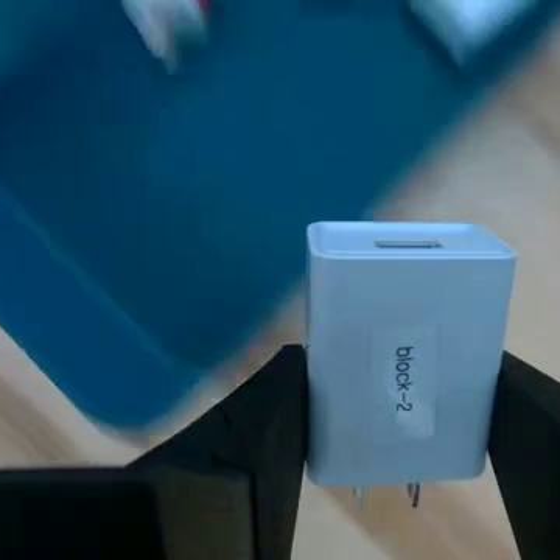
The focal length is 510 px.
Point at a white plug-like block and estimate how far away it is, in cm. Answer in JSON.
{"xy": [406, 336], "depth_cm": 8.8}
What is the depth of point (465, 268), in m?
0.085
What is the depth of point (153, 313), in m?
0.211
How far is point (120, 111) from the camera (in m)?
0.218
